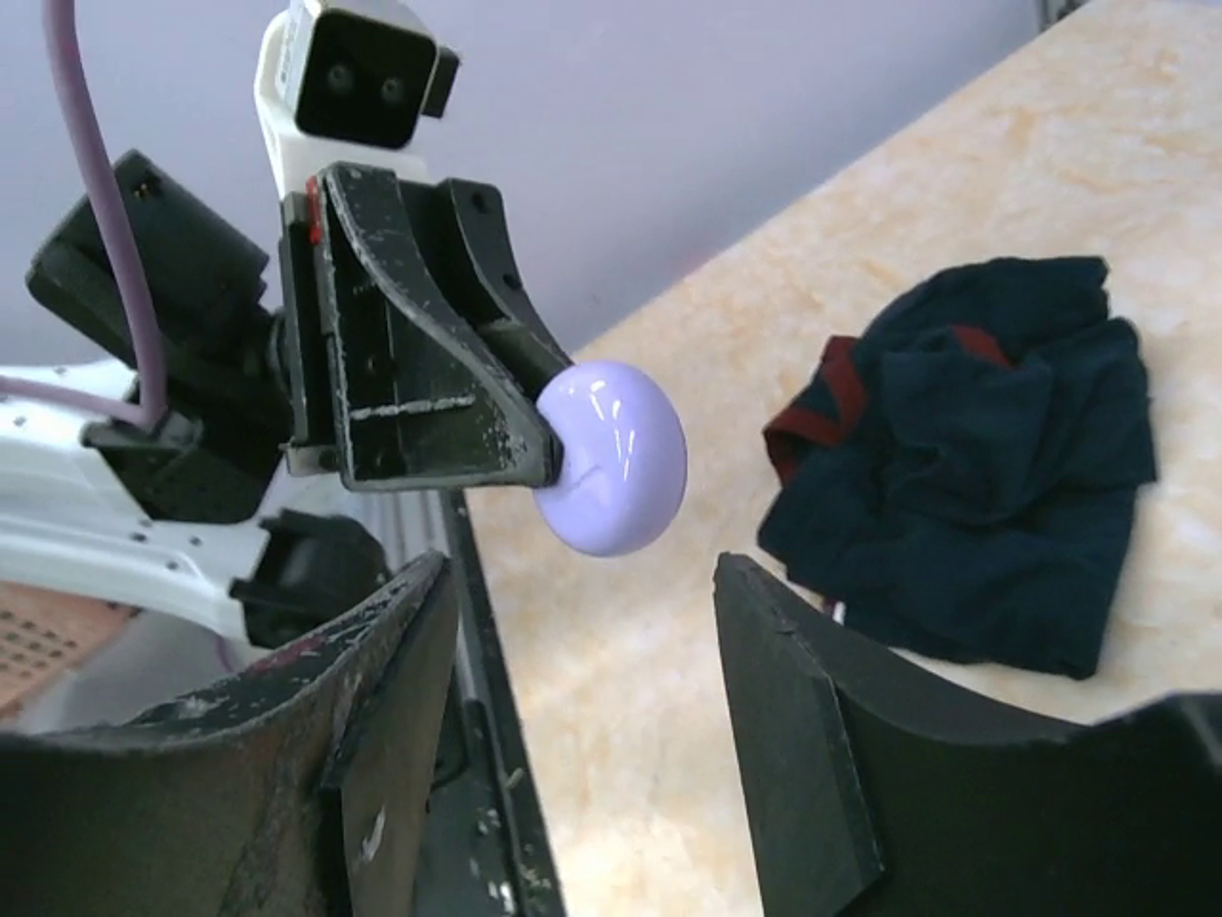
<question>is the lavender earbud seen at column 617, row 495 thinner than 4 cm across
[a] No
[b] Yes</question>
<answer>b</answer>
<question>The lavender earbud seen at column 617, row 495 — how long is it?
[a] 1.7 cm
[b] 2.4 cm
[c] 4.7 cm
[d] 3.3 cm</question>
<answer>c</answer>
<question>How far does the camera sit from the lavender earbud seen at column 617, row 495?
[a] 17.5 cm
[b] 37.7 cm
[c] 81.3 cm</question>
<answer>a</answer>
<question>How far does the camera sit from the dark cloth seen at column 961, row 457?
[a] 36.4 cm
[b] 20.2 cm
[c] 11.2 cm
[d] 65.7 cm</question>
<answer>a</answer>
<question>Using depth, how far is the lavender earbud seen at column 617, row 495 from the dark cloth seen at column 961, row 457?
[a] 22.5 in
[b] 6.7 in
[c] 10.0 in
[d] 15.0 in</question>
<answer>c</answer>
